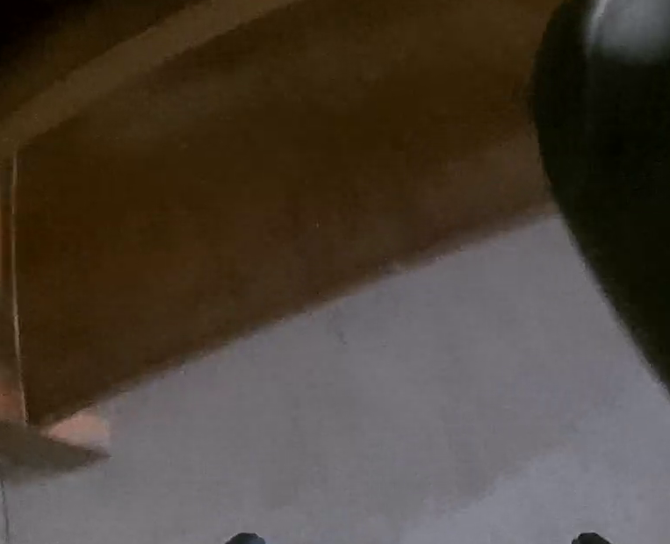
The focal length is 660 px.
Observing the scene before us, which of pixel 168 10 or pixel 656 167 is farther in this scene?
pixel 168 10

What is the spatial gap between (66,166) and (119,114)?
0.056 metres

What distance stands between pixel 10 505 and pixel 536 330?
0.441m

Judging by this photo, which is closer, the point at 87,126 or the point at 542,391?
the point at 542,391

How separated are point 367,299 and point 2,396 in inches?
9.95

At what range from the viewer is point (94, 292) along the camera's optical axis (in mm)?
412

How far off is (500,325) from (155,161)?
0.260 metres

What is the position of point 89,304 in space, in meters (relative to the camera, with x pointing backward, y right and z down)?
(-0.409, -0.162, 0.016)

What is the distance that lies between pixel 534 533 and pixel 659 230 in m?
0.271

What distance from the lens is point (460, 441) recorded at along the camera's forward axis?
0.392m

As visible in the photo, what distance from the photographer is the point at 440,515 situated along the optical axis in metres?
0.377

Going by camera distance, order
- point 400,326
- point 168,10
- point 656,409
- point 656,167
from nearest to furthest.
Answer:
point 656,167
point 168,10
point 656,409
point 400,326

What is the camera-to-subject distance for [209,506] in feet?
1.392

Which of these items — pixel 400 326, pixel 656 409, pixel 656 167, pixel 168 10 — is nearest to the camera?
pixel 656 167

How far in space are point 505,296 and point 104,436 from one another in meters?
0.313

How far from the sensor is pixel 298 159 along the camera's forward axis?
1.332 ft

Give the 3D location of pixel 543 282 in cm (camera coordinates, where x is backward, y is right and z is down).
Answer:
(-41.9, 13.7, 0.5)

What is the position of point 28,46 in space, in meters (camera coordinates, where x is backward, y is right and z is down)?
(-0.222, -0.118, -0.090)

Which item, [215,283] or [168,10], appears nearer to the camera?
[168,10]

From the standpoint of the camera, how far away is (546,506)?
36.0cm

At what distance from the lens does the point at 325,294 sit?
369 millimetres

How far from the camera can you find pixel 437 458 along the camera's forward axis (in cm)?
39.2

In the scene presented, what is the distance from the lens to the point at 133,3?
21.2cm
